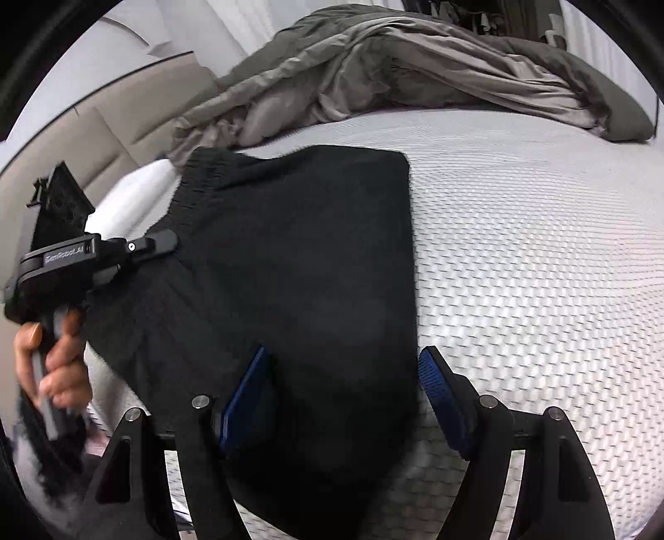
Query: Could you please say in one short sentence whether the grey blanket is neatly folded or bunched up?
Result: The grey blanket is bunched up in a loose heap.
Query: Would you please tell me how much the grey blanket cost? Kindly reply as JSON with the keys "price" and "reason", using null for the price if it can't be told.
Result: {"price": null, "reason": "The price of the blanket can't be told from the photo."}
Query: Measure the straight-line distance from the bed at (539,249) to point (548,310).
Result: Roughly 5.5 centimeters.
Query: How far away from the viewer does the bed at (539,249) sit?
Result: I'd estimate 15.1 centimeters.
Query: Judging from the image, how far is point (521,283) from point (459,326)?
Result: I get 5.7 centimeters.
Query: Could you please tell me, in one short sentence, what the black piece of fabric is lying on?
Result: The black fabric is lying on a bed with a white, textured surface.
